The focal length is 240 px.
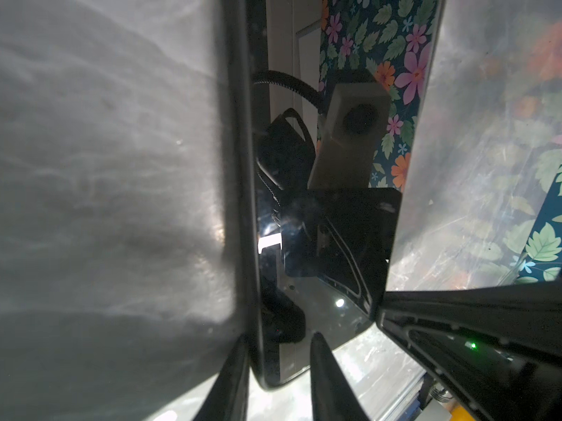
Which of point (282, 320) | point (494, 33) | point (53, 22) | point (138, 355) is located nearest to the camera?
point (53, 22)

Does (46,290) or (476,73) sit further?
(476,73)

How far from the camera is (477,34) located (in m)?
0.118

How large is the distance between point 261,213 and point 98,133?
43 mm

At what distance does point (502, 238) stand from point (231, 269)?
1.298ft

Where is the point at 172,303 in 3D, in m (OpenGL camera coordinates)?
(-0.032, -0.026, -0.069)

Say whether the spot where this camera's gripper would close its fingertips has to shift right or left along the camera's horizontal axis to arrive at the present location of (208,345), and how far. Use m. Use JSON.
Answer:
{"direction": "left", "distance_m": 0.025}

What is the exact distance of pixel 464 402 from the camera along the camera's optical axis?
9.3cm

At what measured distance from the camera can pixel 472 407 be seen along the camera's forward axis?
0.293 feet

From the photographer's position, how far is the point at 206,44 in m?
0.053

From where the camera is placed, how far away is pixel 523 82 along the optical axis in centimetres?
17.6

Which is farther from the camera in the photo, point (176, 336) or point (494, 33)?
point (494, 33)

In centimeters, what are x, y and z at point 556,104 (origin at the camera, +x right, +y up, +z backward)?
(30.3, 10.9, -25.7)

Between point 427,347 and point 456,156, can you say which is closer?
point 427,347

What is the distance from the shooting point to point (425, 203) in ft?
0.478

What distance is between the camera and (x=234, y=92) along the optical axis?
2.38 inches

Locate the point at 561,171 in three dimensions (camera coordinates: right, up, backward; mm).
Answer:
(512, 67, -426)

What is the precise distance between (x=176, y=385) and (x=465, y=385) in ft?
0.352

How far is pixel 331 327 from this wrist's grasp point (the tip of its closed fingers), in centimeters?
2.7

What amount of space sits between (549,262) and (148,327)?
2.413ft

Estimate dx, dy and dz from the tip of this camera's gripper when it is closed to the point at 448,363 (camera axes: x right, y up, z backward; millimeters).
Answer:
(68, -6, 0)

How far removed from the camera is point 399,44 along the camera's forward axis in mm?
78

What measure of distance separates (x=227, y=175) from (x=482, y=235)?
300 millimetres

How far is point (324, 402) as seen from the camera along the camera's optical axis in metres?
0.067

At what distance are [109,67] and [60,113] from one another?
0.039 feet

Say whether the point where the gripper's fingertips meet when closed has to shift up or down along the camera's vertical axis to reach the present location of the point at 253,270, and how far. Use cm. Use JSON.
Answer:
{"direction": "up", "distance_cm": 3.3}

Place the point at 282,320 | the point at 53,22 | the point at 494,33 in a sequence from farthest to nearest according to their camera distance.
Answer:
the point at 494,33 → the point at 282,320 → the point at 53,22
